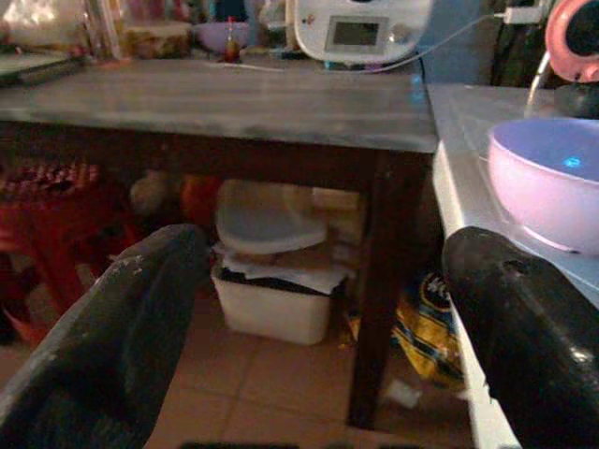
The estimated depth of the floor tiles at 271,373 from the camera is 0.95 metres.
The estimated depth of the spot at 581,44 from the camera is 0.59 metres.
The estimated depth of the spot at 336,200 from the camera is 1.02 metres.
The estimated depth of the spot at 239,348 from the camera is 1.00 metres.
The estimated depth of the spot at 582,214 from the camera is 0.22 metres.
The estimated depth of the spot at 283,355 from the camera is 0.99 metres.
